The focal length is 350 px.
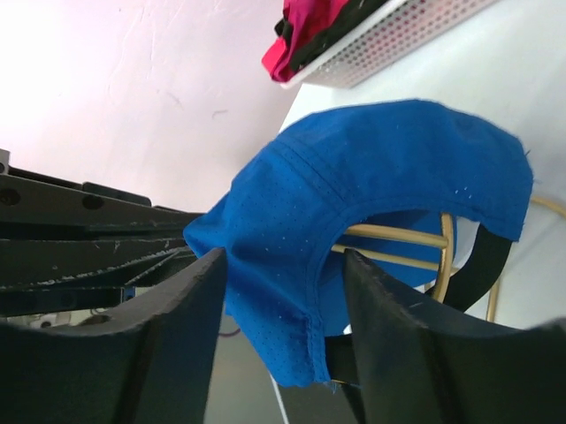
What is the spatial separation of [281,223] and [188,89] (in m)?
0.655

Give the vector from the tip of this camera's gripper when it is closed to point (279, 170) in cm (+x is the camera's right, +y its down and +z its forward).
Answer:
(-0.2, -3.6, 0.4)

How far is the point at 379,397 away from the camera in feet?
0.302

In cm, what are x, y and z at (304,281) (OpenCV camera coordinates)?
(0.8, 2.8, 14.7)

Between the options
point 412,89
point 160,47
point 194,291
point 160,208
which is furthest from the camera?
point 160,47

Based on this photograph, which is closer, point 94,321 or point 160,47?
point 94,321

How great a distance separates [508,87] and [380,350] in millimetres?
338

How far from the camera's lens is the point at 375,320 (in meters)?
0.096

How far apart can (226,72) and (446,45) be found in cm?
45.2

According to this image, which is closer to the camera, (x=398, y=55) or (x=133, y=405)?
(x=133, y=405)

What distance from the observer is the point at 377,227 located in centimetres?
14.3

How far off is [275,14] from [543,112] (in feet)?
1.818

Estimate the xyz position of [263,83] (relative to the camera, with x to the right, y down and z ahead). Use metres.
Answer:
(-0.050, -0.285, 0.750)

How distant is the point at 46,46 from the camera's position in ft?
1.975

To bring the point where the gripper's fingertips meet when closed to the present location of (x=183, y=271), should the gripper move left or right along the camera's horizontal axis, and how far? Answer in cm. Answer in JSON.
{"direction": "left", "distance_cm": 3.3}

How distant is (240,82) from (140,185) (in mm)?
327

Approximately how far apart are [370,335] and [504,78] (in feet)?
1.113

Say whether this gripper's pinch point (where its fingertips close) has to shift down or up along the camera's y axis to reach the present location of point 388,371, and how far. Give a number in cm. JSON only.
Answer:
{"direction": "down", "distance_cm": 2.2}

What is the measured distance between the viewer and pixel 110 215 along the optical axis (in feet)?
0.578

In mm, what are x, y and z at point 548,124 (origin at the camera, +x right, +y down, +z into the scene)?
(220, -76, 287)

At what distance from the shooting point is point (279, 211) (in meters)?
0.148

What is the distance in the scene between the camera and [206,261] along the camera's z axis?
0.124 meters

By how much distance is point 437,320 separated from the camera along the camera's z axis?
0.074 m

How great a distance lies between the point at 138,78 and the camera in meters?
0.674

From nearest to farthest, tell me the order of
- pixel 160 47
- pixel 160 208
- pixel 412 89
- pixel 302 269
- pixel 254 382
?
pixel 302 269 → pixel 160 208 → pixel 412 89 → pixel 254 382 → pixel 160 47

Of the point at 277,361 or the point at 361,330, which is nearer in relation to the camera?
the point at 361,330

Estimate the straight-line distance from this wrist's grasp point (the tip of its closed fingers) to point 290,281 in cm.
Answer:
1.2
